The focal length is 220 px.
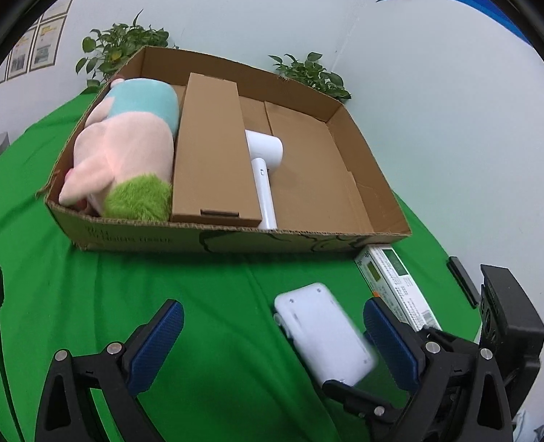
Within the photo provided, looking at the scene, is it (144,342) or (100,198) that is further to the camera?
(100,198)

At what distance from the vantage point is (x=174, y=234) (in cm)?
16.8

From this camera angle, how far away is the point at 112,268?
0.166 m

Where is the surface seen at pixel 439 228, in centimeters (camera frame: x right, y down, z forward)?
(57.0, 1.5, 60.2)

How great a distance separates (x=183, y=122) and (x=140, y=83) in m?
0.074

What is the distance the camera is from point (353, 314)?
238mm

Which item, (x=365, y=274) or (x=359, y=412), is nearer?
(x=359, y=412)

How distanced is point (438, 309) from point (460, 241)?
1.223 ft

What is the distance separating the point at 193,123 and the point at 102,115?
10.5cm

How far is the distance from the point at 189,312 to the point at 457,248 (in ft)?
2.529

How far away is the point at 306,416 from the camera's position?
5.28 inches

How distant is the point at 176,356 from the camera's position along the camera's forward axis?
0.140m

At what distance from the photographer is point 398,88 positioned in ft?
2.336

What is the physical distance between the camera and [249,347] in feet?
0.558

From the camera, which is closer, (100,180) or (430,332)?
(100,180)

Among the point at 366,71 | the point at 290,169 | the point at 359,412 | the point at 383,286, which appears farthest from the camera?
the point at 366,71

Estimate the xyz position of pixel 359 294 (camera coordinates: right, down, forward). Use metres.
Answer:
(0.116, 0.096, 0.268)

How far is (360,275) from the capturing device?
29.6cm

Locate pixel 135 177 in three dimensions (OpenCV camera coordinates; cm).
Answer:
(-9.9, -3.3, 13.9)

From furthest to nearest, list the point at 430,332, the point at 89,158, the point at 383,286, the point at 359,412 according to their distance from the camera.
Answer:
the point at 383,286
the point at 430,332
the point at 89,158
the point at 359,412

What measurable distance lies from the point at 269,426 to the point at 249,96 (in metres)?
0.523

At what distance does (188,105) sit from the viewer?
0.774 ft

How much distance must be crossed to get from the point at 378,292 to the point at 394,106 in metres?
0.838
